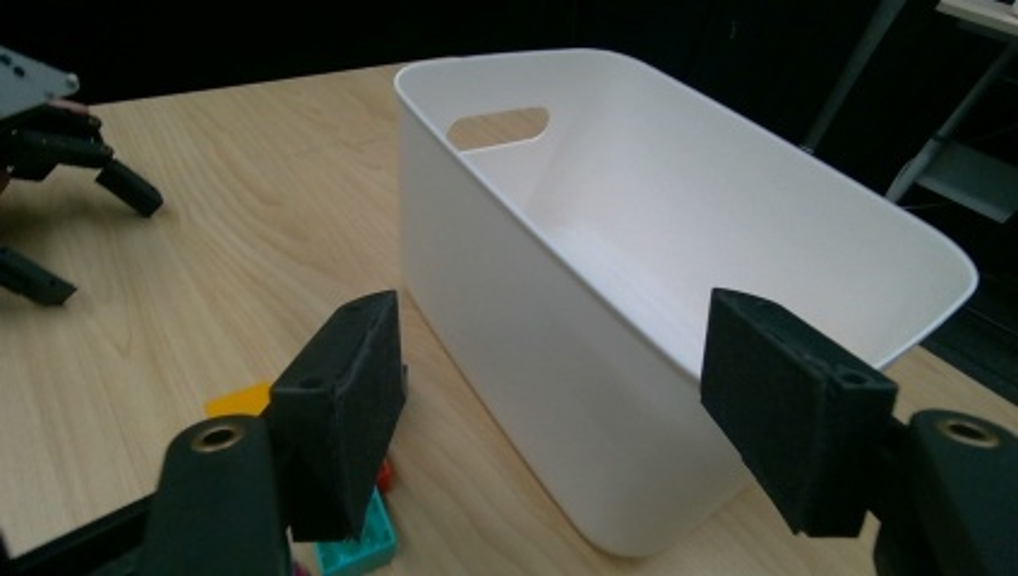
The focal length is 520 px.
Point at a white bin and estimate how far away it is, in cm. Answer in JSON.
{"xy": [582, 226], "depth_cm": 42.3}
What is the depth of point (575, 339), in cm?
19.6
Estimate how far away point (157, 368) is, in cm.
29.3
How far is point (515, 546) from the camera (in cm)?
25.5
